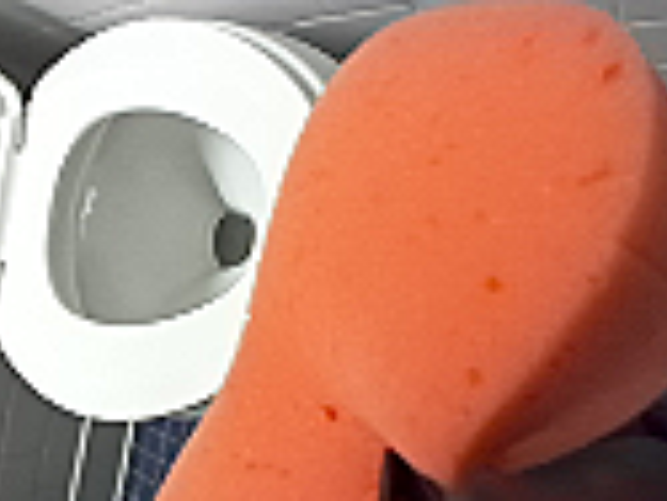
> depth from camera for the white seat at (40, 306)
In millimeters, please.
Looks like 486 mm.
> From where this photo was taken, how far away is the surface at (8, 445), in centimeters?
I'd say 85 cm.
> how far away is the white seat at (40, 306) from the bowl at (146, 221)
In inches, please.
roughly 7 in
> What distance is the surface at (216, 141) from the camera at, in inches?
Approximately 25 in.
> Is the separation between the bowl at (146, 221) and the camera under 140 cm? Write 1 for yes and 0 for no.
1
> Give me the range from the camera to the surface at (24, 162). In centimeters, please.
Maybe 53 cm.
